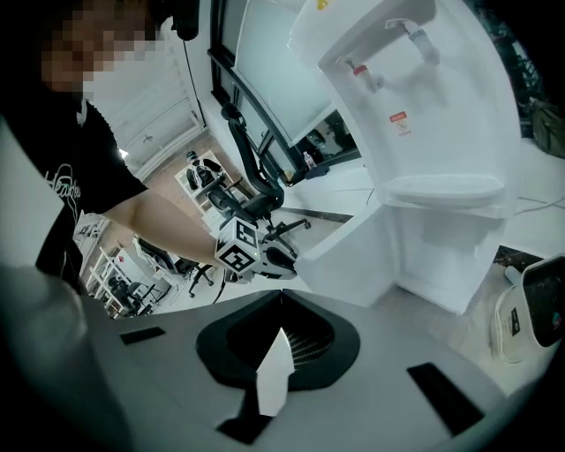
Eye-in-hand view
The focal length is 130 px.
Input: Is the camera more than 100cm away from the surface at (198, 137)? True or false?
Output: True.
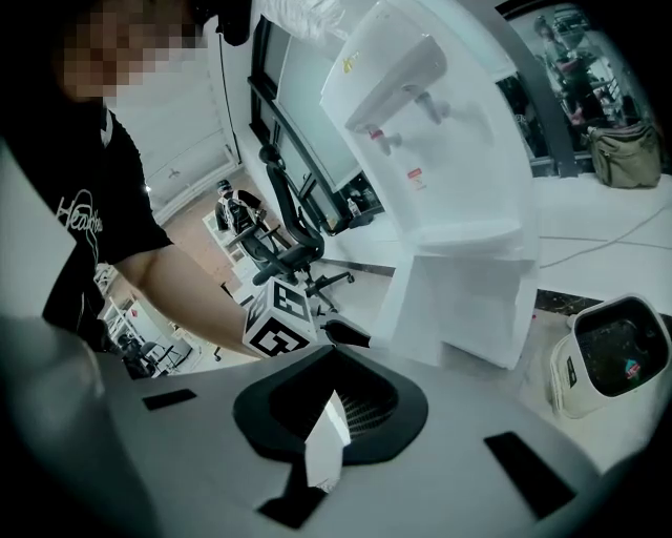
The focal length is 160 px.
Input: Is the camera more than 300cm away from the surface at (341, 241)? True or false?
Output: False.
